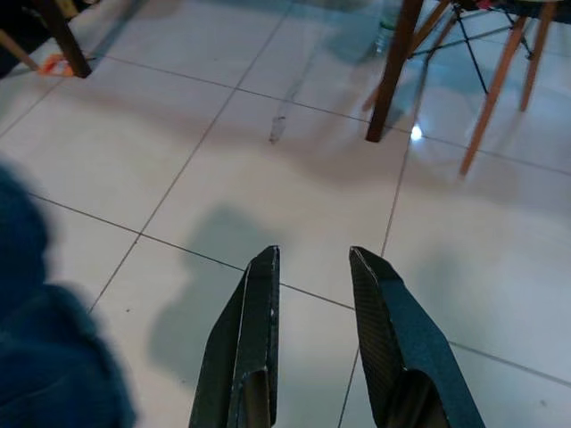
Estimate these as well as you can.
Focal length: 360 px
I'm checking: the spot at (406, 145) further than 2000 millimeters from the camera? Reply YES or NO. NO
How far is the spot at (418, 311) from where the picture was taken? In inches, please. About 3.1 inches
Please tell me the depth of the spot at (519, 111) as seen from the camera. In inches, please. About 43.9 inches
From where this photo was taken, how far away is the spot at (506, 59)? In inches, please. About 32.9 inches
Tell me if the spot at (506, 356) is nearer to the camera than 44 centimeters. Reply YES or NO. NO
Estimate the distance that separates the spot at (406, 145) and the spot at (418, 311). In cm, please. About 104.7 centimeters
